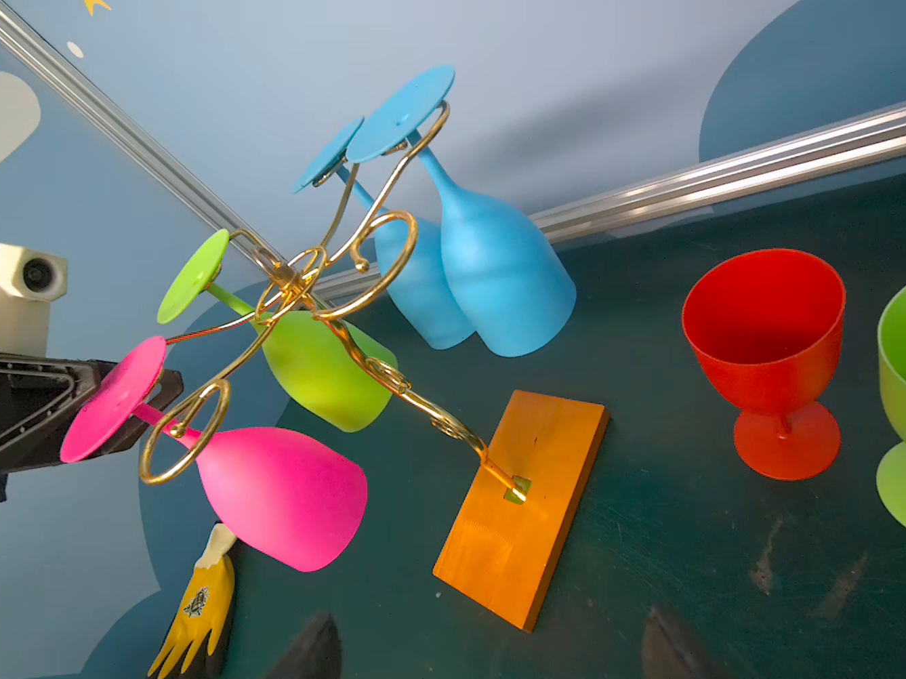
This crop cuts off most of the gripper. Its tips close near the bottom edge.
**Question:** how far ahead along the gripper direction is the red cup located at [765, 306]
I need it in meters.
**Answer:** 0.243

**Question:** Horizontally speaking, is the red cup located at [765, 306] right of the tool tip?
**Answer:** yes

